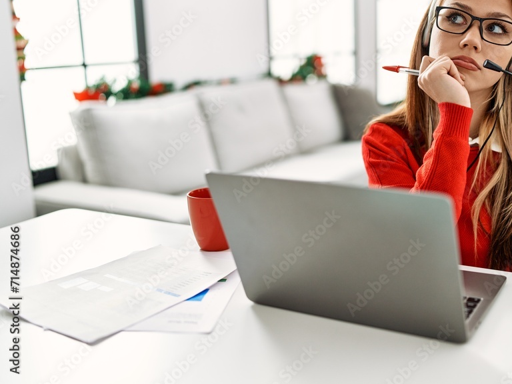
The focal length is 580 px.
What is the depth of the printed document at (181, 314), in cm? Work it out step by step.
Endpoints: (125, 330), (236, 272)
Actual size ≈ 18.5 cm
Size in the image = √((236 − 125)² + (330 − 272)²) = 125 px
Distance = focal length × actual size / size in the image = 580 × 18.5 / 125 = 85.8 cm
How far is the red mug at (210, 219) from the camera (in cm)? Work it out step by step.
Endpoints: (194, 189), (215, 252)
Actual size ≈ 12.5 cm
Size in the image = √((215 − 194)² + (252 − 189)²) = 66 px
Distance = focal length × actual size / size in the image = 580 × 12.5 / 66 = 109.8 cm
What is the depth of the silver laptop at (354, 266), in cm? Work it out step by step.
Endpoints: (220, 223), (505, 278)
Actual size ≈ 37.6 cm
Size in the image = √((505 − 220)² + (278 − 223)²) = 290 px
Distance = focal length × actual size / size in the image = 580 × 37.6 / 290 = 75.2 cm
